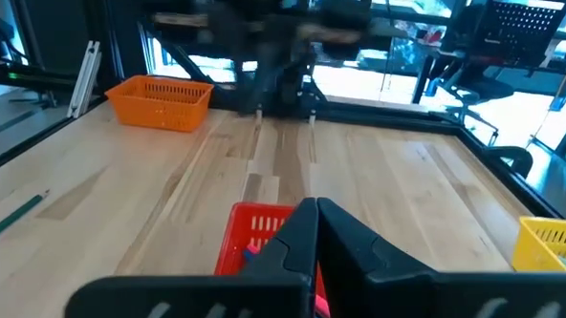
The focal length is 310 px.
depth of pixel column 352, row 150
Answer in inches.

~21.3 in

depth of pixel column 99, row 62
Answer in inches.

~22.9 in

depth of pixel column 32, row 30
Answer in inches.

~89.8 in

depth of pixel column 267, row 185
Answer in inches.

~16.8 in

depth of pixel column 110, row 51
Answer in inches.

~23.0 in

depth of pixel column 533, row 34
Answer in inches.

~73.5 in

